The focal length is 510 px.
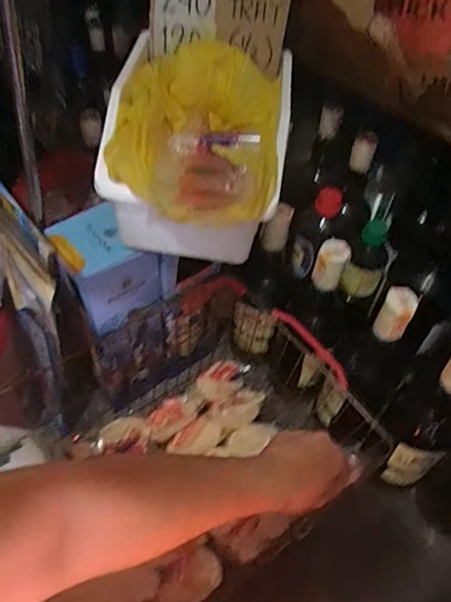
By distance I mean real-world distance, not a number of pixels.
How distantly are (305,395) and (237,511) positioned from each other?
42.0cm

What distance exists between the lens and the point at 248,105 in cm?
58.4

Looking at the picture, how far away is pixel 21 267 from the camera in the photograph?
0.596m

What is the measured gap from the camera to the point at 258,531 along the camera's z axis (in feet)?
1.938

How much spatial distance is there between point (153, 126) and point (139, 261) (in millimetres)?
156

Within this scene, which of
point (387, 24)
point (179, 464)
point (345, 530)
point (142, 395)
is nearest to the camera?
point (179, 464)

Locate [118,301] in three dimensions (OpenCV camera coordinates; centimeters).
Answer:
(-13.1, 0.0, 62.2)

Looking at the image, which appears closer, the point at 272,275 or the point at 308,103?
the point at 272,275

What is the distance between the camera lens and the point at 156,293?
0.656 m

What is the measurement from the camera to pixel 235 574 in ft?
1.840

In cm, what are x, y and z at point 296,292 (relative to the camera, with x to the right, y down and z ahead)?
(10.4, -1.3, 75.4)

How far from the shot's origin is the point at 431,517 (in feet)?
2.355

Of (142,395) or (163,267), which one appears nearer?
(163,267)

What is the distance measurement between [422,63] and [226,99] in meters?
0.207

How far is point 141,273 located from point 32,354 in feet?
0.516

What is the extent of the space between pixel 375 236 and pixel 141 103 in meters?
0.392

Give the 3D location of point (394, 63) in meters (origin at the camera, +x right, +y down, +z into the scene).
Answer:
(0.165, -0.232, 0.499)

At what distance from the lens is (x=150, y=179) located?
18.71 inches

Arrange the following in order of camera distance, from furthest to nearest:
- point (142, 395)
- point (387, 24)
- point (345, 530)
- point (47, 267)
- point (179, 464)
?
1. point (142, 395)
2. point (345, 530)
3. point (47, 267)
4. point (387, 24)
5. point (179, 464)

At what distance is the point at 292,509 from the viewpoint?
1.436 ft

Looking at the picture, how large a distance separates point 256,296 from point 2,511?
53.5 cm

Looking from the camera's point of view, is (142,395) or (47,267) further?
(142,395)

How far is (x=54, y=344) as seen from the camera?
61.7 cm
